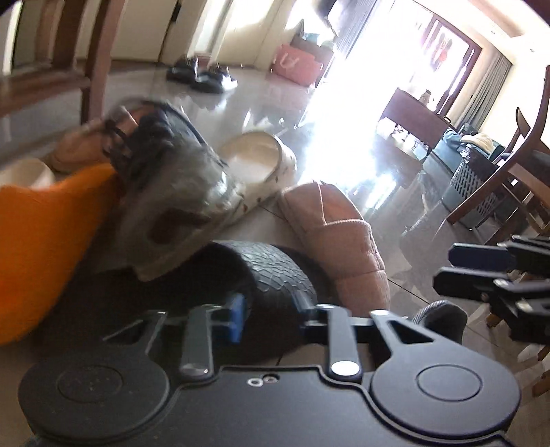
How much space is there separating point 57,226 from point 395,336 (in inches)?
8.41

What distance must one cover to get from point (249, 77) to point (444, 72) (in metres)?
3.715

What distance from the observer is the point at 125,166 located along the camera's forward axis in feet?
0.511

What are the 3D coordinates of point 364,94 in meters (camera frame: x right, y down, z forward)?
(1.252, -1.869, 2.975)

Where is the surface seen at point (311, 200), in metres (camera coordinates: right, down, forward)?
(0.050, -0.040, 0.323)

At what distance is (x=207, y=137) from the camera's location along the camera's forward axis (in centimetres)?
47.2

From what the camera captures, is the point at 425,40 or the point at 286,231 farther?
the point at 425,40

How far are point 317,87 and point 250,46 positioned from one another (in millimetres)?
822

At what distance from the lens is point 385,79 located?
3124 mm

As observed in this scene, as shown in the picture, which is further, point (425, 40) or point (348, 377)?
point (425, 40)

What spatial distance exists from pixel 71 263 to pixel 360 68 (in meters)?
4.161

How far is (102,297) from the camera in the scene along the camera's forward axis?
0.154 metres

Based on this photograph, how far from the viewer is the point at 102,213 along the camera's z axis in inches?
7.38

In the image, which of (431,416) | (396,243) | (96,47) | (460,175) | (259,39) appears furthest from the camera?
(259,39)

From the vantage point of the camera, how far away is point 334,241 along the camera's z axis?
280 mm

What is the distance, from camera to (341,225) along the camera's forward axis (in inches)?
11.09

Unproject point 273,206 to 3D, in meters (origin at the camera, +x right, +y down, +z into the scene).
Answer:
(0.002, -0.036, 0.369)

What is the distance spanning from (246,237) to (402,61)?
4.218 m

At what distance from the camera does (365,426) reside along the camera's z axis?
0.124ft

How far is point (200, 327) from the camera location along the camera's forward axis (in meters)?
0.079

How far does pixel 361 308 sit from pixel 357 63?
159.60 inches

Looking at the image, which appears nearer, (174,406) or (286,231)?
(174,406)

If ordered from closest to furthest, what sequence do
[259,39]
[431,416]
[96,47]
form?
[431,416] → [96,47] → [259,39]
